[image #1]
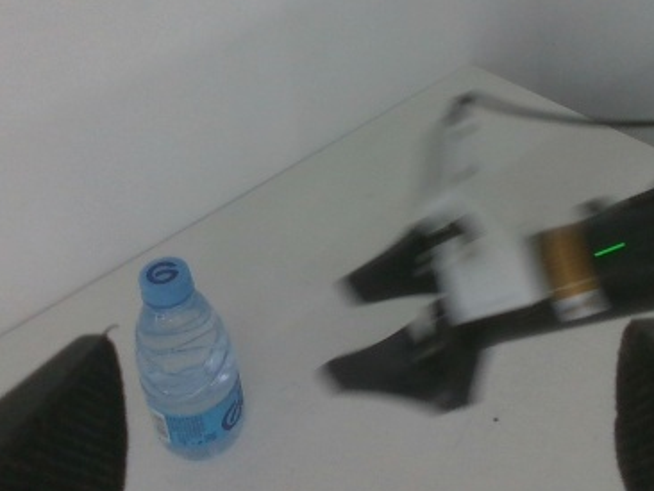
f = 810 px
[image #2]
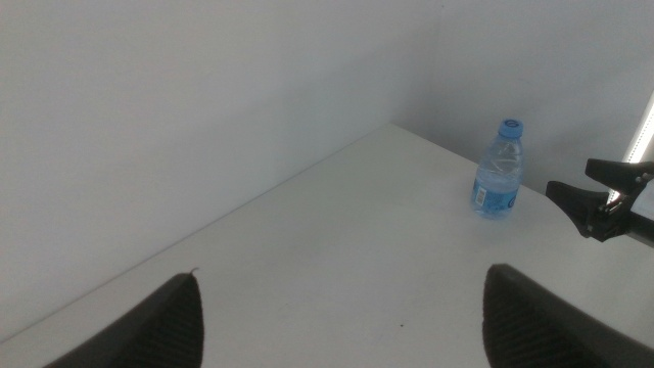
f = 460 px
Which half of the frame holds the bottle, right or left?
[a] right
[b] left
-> a
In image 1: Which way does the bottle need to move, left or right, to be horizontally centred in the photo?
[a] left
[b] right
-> b
